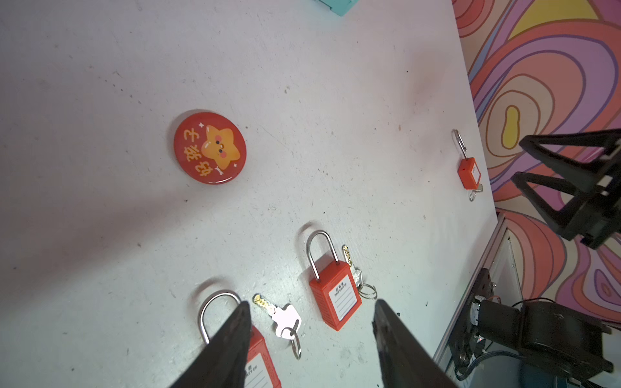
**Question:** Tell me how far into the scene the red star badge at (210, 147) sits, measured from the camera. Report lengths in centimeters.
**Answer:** ~15.7 centimeters.

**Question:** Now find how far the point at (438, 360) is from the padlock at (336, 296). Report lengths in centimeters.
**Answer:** ~27.6 centimeters.

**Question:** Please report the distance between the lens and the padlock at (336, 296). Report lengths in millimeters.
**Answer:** ~201 millimeters.

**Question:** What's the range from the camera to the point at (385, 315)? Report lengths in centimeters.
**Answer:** ~8.0 centimeters.

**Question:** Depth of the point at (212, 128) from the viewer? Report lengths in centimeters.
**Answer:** ~15.9 centimeters.

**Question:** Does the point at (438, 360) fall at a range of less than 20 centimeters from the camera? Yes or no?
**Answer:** No.

